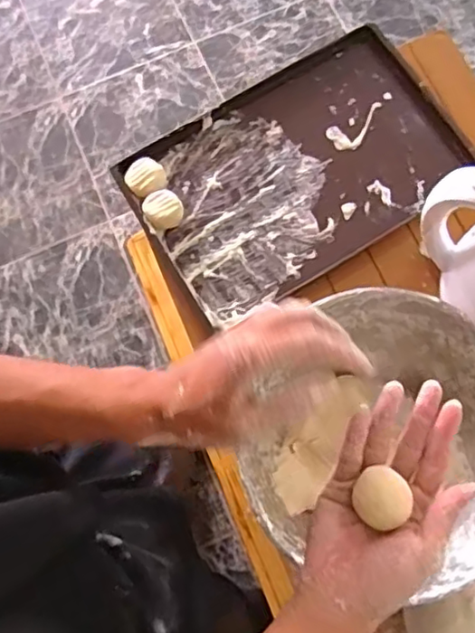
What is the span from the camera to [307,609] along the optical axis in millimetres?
407

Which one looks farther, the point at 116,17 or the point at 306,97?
the point at 116,17

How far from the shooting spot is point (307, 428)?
60.6 centimetres

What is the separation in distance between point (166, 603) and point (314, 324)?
0.267m

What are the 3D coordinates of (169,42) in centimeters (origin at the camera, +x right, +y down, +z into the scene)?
(-18.2, -74.0, 159.8)

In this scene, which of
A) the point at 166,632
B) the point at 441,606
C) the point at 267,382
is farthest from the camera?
the point at 441,606

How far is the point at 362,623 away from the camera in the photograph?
399 mm

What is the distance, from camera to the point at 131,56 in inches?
63.08

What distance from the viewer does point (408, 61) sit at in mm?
693

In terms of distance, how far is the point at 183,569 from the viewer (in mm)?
557

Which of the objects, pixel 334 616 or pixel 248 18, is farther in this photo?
pixel 248 18

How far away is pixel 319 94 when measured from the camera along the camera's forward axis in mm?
712

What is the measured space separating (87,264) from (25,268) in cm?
15.6

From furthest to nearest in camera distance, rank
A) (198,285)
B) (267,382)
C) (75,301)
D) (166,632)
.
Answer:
1. (75,301)
2. (198,285)
3. (166,632)
4. (267,382)

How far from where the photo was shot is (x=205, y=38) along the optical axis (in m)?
1.590

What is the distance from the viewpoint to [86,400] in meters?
0.412

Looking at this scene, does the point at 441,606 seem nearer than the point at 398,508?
No

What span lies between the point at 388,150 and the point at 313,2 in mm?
1123

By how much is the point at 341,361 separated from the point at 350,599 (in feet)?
0.497

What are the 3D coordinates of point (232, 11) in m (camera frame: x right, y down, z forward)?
(-0.015, -0.833, 1.603)

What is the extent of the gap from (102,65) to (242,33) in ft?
1.260

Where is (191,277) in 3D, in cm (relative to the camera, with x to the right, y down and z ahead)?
(-5.0, -4.5, 68.1)

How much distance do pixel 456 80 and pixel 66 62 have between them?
123.7 centimetres
